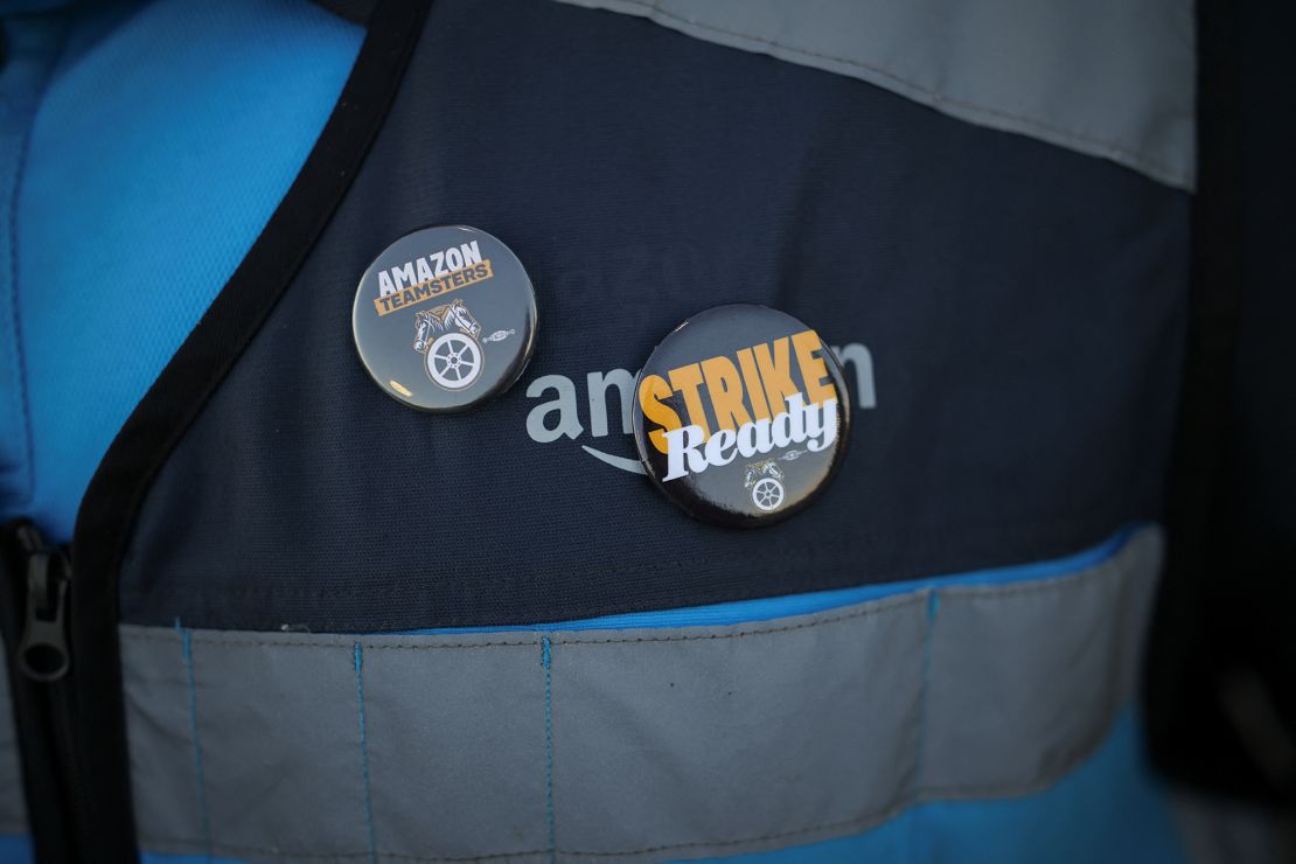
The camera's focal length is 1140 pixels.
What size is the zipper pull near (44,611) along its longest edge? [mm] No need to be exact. 40 mm.
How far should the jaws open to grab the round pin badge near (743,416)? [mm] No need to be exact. 56 mm.
